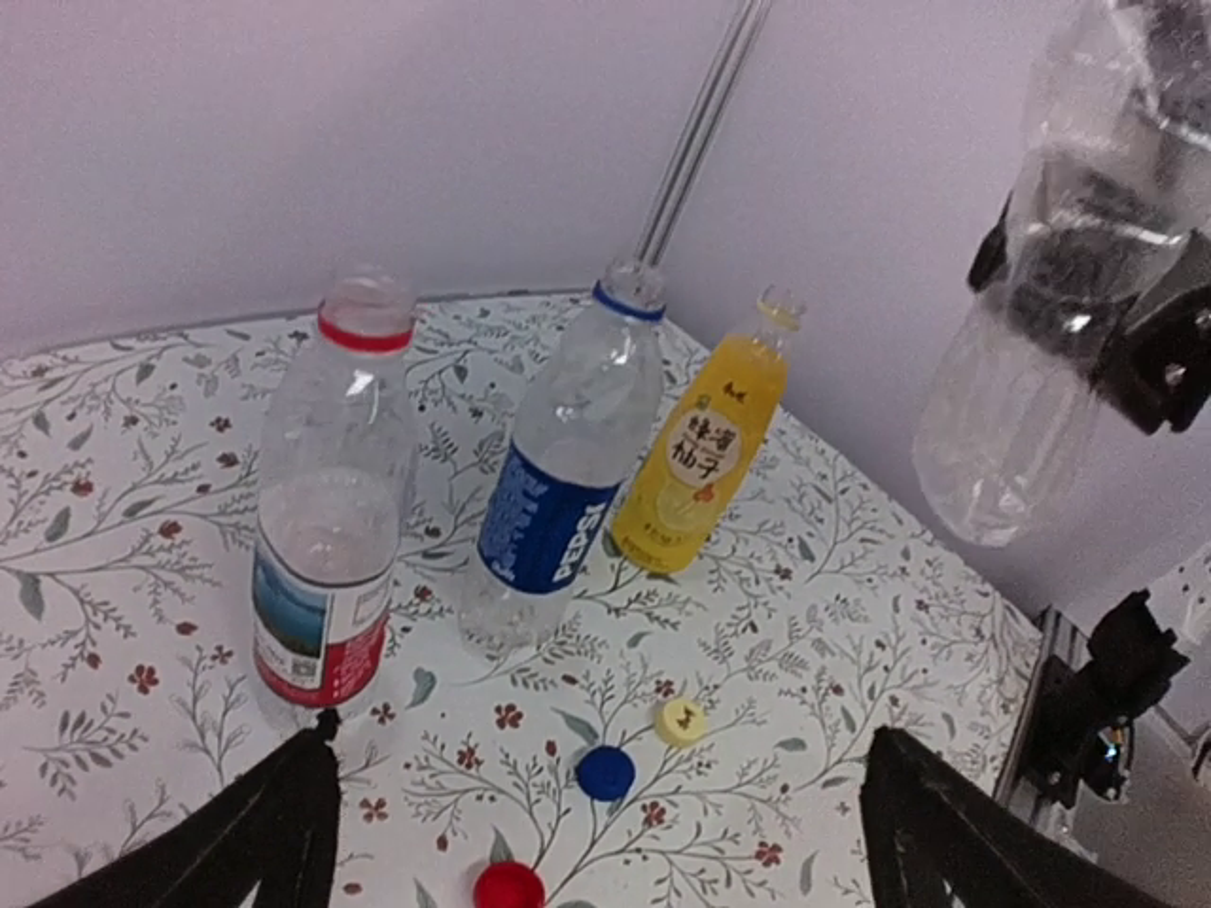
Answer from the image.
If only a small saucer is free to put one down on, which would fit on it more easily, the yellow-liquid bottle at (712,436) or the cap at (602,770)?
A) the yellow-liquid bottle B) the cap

B

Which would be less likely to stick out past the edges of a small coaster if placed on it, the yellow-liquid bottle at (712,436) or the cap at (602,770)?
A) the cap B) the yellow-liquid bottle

A

